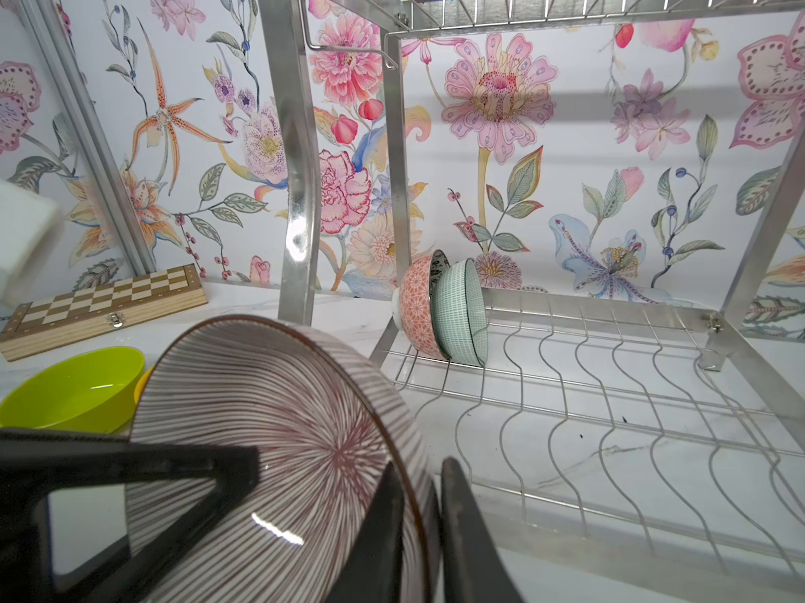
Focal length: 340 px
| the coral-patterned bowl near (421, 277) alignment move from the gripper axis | 1 cm to the right, then 6 cm down. |
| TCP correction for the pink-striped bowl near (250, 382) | 6 cm to the left, then 0 cm up. |
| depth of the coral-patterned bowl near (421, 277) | 34 cm. |
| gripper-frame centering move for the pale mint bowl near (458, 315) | 4 cm to the right, then 8 cm down. |
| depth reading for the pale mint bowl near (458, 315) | 33 cm. |
